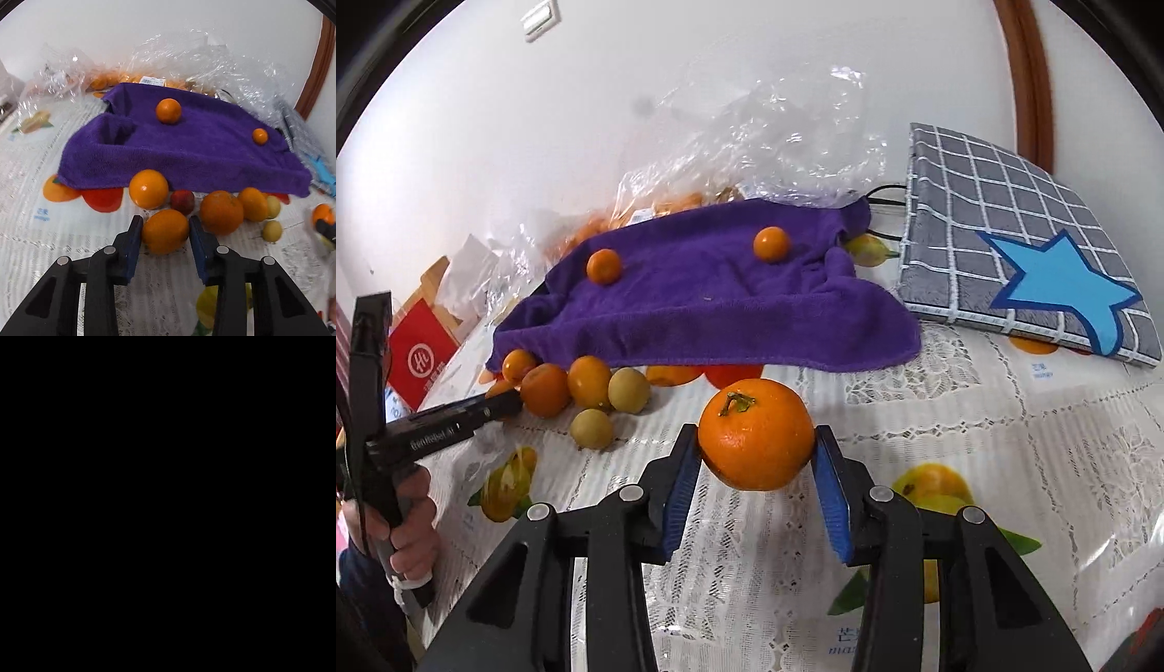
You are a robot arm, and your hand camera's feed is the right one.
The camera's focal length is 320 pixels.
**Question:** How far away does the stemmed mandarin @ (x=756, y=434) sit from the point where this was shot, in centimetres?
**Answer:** 9.8 centimetres

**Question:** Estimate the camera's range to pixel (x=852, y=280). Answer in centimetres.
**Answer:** 16.6 centimetres

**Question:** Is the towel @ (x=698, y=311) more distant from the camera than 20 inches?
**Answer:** no

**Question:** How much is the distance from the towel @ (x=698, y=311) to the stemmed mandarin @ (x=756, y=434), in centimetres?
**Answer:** 10.6 centimetres

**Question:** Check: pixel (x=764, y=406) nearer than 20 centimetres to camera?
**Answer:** yes

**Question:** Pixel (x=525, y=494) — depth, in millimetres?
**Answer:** 150 millimetres

